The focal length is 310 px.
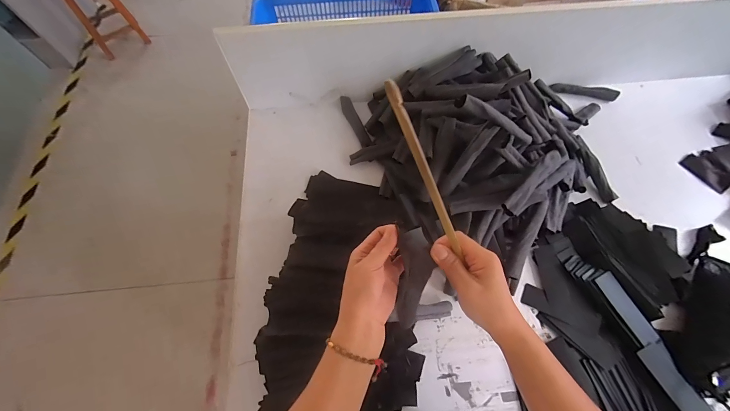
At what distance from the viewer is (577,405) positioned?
1.080 feet

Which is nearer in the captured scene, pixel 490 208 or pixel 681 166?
pixel 490 208

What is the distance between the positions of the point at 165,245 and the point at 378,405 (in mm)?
1670

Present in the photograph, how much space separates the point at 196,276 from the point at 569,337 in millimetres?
1878

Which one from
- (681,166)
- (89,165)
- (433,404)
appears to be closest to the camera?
(433,404)

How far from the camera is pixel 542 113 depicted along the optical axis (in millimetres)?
712

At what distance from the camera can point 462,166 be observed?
65.4 centimetres

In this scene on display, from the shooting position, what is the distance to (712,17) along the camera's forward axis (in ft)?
3.04

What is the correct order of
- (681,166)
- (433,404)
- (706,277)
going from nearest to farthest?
1. (433,404)
2. (706,277)
3. (681,166)

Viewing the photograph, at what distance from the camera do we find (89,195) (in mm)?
1608

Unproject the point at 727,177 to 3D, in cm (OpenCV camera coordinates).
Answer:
(95.3, -7.3, 81.9)

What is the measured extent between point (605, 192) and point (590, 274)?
0.802ft

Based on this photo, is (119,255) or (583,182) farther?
(119,255)

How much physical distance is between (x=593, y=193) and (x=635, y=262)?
190 millimetres

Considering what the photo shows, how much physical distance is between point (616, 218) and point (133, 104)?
2303 millimetres

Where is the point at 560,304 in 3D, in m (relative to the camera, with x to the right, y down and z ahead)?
(0.425, 0.215, 0.678)

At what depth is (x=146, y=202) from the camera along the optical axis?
5.612ft

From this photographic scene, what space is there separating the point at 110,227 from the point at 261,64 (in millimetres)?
1455

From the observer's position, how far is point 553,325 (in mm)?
671

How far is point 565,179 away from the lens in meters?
0.70

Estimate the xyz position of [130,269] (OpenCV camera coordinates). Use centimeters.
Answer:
(-130.6, 35.6, 173.0)

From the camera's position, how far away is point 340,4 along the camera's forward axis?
1113 mm

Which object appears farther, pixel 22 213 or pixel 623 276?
pixel 22 213
